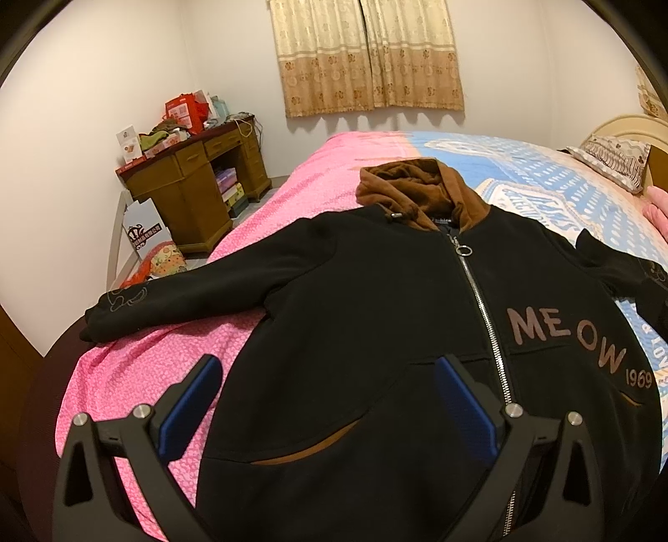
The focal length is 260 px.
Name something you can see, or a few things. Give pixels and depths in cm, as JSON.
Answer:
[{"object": "cluttered wooden desk", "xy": [201, 179], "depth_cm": 129.6}, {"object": "brown hood", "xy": [409, 188], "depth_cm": 37.2}, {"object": "black zip hoodie", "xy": [368, 300], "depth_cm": 25.1}]

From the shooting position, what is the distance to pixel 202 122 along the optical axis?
4.968 feet

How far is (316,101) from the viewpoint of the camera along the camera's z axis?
1561mm

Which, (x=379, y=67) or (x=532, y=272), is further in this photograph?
(x=379, y=67)

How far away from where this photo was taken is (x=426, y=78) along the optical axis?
1.26 meters

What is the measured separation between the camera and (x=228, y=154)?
1.66 m

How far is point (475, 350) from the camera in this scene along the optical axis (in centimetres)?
19.5

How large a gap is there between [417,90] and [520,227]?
5.541ft

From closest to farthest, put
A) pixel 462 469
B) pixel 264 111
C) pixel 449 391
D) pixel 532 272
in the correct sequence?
pixel 449 391, pixel 462 469, pixel 532 272, pixel 264 111

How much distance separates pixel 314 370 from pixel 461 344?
132mm

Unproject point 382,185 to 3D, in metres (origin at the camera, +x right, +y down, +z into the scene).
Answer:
(0.092, -0.162, 0.392)

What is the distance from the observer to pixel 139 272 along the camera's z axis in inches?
49.98

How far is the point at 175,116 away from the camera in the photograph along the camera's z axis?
1.34 meters

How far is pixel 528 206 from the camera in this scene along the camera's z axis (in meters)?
0.38

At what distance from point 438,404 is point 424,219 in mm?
271

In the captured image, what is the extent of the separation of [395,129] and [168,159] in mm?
1572

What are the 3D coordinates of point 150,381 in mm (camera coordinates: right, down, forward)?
(-183, 102, 204)

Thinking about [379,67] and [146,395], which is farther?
[379,67]
